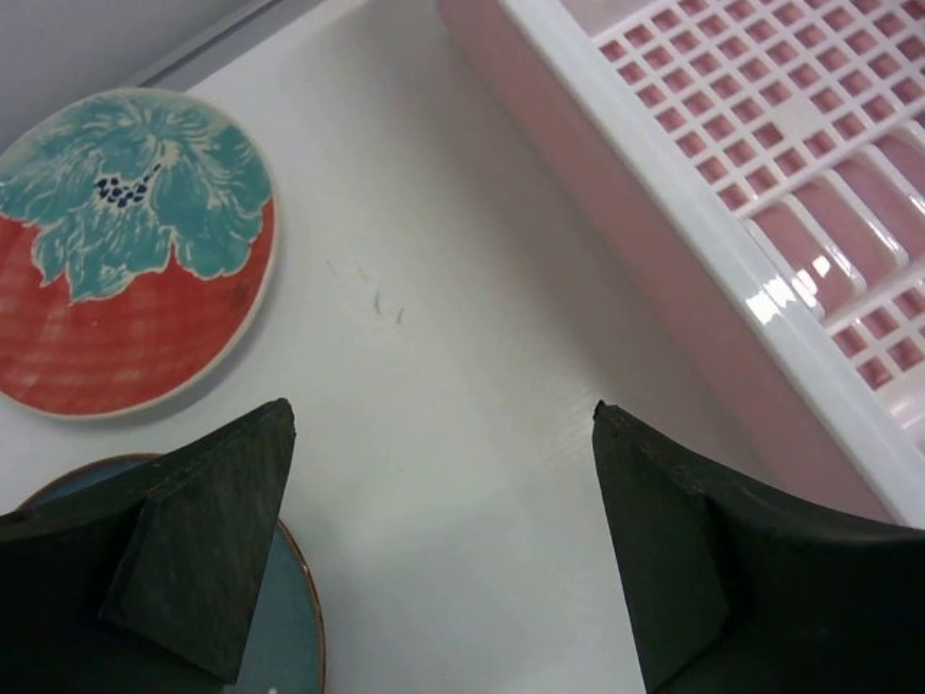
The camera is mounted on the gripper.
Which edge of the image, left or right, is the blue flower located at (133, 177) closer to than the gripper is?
Left.

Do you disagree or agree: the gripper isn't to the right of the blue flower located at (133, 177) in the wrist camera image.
Disagree.

